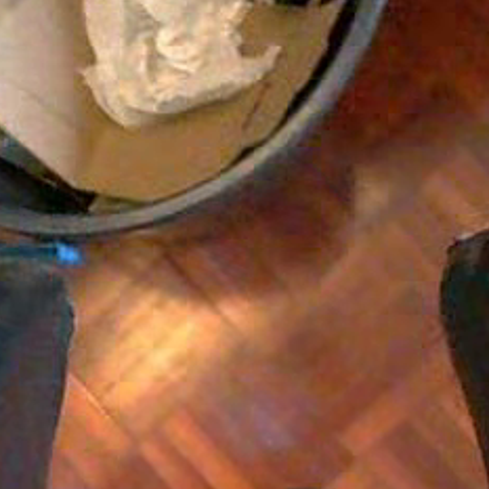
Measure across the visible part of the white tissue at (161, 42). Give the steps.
Real size ≈ 10.5 cm
Endpoints: (84, 71), (243, 12)
Apparent size = √((243 − 84)² + (71 − 12)²) = 170 px
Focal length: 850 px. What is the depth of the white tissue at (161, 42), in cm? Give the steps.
Depth = focal length × real size ÷ apparent size = 850 × 10.5 ÷ 170 = 52.5 cm
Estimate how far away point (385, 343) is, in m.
0.651
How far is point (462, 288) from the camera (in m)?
0.099
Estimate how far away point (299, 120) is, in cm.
40.2
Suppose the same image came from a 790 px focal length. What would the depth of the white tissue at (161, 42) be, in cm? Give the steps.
Depth = focal length × real size ÷ apparent size = 790 × 10.5 ÷ 170 = 48.8 cm
